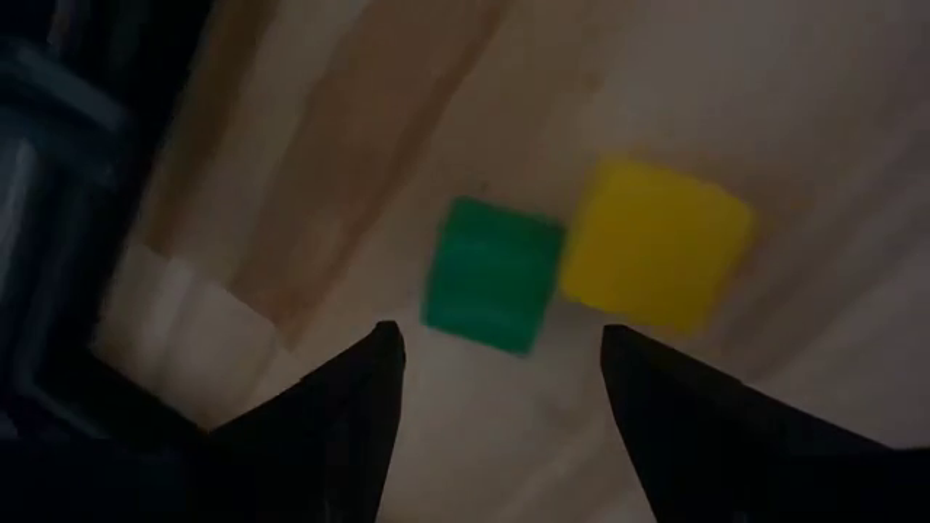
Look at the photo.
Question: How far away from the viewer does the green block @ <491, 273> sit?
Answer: 0.111 m

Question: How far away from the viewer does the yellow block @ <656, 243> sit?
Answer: 0.090 m

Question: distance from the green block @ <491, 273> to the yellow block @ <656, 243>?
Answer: 0.038 m

